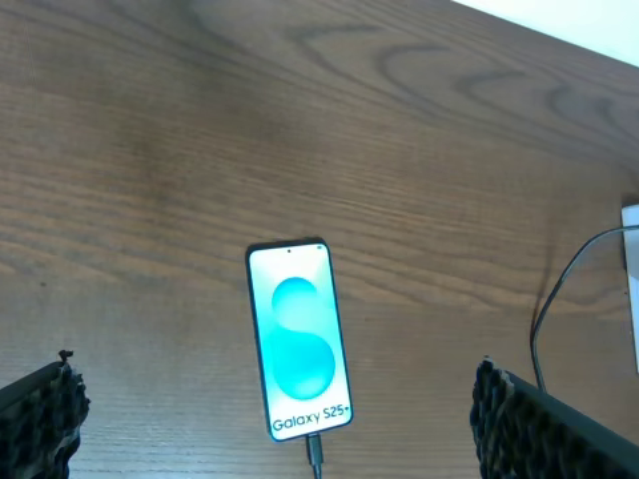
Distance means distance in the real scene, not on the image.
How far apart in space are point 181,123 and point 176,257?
0.114m

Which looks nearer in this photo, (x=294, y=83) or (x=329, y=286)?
(x=329, y=286)

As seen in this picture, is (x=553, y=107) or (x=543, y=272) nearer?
(x=543, y=272)

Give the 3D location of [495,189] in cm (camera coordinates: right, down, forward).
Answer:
(19.2, -5.5, 49.0)

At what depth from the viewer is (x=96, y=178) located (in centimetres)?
32.2

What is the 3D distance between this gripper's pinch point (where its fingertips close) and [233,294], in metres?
0.266

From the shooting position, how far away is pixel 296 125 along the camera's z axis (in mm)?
401

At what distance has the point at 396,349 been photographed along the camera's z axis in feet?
1.338

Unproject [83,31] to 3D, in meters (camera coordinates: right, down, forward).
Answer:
(-0.192, -0.170, 0.334)

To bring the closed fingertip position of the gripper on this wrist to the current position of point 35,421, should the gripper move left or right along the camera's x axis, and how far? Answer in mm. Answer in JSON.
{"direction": "left", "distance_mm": 46}

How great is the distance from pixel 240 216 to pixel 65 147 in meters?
0.146

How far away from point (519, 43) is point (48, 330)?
0.589m

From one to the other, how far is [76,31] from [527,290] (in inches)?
19.70

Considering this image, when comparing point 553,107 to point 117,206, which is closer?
point 117,206

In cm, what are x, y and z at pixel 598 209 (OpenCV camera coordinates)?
(33.9, -3.7, 55.4)

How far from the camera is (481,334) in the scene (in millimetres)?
450

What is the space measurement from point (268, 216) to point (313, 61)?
0.534ft

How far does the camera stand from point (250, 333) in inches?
13.94

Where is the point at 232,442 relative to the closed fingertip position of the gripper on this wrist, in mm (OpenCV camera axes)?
(-60, 126, 240)

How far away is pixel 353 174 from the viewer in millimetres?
418

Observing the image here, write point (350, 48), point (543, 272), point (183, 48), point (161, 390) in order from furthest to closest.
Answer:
point (543, 272), point (350, 48), point (183, 48), point (161, 390)

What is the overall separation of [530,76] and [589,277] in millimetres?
249

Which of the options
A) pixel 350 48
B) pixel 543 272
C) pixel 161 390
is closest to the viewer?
pixel 161 390

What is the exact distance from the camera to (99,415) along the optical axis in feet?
0.980

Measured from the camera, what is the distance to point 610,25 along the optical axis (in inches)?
21.79

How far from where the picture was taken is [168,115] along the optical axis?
35.3cm

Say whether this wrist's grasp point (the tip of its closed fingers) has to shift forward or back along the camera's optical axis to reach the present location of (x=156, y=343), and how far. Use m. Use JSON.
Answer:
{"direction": "forward", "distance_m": 0.228}
